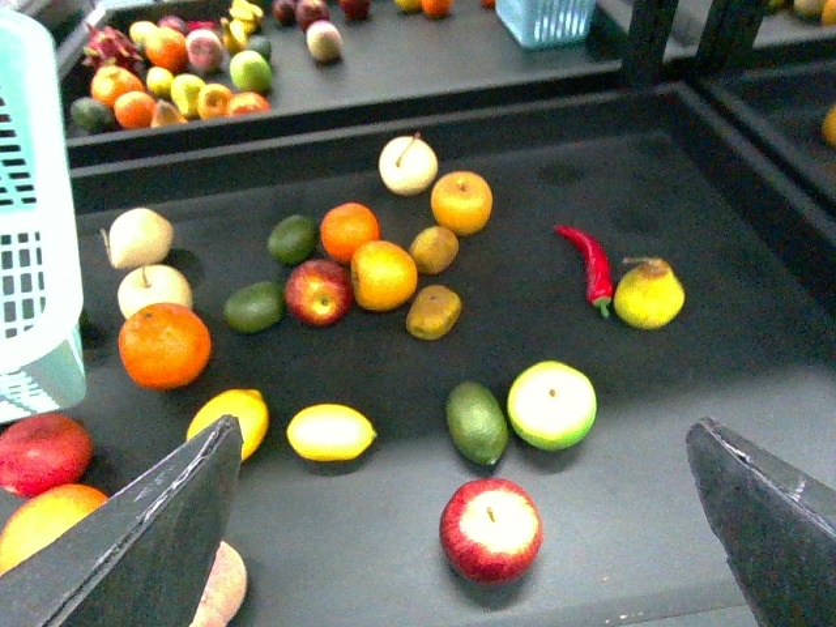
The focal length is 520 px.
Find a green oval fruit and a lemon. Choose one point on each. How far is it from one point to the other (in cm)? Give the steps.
Green oval fruit: pixel (477, 421), depth ≈ 49.0 cm
Lemon: pixel (329, 433), depth ≈ 49.2 cm
Difference across the image ≈ 14.0 cm
Depth difference = 49.2 − 49.0 = 0.2 cm
Total distance = √(difference across the image² + depth difference²) = √(14.0² + 0.2²) = 14.0 cm
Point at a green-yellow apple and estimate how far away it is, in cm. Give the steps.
Pixel: (551, 406)
Opposite edges: (511, 385), (592, 426)
Size in the image = √((592 − 511)² + (426 − 385)²) = 91 px
Physical size ≈ 8.4 cm
Depth = focal length × physical size / size in the image = 520 × 8.4 / 91 = 48.0 cm
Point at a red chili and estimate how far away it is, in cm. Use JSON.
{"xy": [600, 273], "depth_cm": 63.6}
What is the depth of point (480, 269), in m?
0.697
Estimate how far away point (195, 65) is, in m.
1.109
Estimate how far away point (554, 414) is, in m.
0.486
